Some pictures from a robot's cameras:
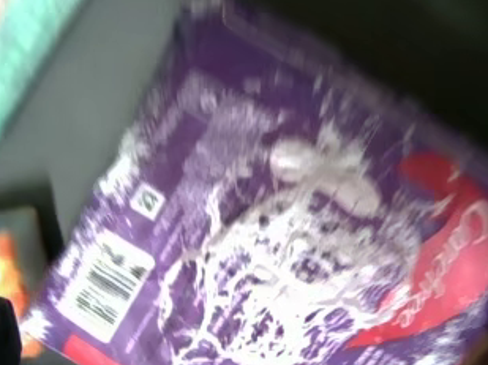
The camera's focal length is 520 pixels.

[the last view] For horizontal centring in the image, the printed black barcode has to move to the right.
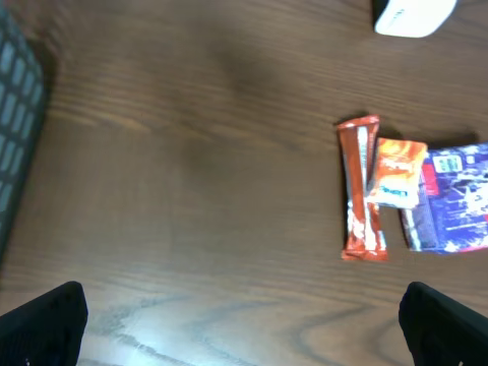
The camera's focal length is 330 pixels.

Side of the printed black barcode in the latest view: right.
